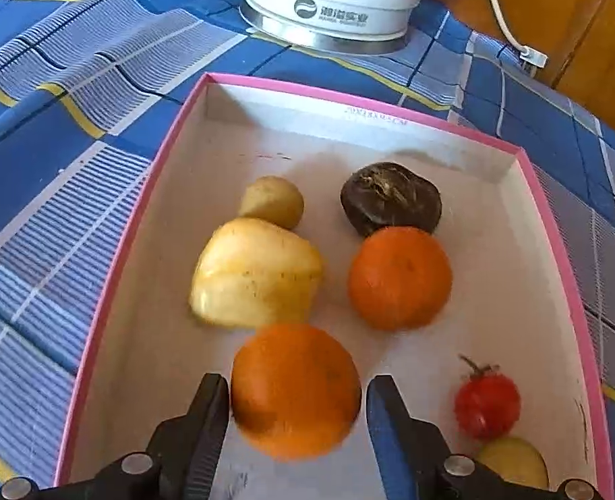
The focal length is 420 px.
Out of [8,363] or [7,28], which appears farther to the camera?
[7,28]

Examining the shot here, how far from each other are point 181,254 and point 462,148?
16.3cm

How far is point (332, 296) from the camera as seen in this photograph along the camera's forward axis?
0.165m

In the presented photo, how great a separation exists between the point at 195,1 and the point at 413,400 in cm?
35.5

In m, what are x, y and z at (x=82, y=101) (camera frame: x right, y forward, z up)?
(-0.126, 0.200, 0.086)

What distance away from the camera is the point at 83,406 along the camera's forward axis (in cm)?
9.9

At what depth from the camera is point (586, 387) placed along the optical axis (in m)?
0.137

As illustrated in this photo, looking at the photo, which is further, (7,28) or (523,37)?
(523,37)

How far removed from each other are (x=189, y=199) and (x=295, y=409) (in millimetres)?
113

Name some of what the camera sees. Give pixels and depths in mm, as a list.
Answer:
- red fruit (488, 405): 130 mm
- pale yellow fruit (255, 274): 136 mm
- pink-rimmed box (163, 183): 160 mm
- small tan fruit (273, 201): 161 mm
- orange (295, 389): 97 mm

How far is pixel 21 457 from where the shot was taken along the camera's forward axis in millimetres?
102

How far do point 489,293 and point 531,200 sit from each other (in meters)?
0.061

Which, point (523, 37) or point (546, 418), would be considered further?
point (523, 37)

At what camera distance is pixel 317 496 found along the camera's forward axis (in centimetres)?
11.9

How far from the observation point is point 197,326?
5.73 inches

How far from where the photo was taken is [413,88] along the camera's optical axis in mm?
283

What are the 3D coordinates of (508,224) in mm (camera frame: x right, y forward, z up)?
(114, 215, 16)

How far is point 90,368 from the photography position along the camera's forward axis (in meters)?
0.105
